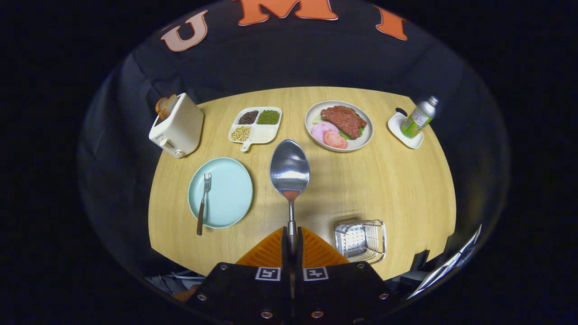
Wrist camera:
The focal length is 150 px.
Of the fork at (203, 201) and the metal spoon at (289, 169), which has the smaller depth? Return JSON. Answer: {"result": "metal spoon"}
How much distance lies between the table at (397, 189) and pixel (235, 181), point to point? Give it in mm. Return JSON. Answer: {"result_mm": 424}
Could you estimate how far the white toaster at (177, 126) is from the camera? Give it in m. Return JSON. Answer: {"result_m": 0.312}
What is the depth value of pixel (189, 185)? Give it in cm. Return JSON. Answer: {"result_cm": 33.5}
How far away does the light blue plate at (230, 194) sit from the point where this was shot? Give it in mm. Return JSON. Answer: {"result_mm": 346}
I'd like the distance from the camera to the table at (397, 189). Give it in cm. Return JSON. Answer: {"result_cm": 31.3}
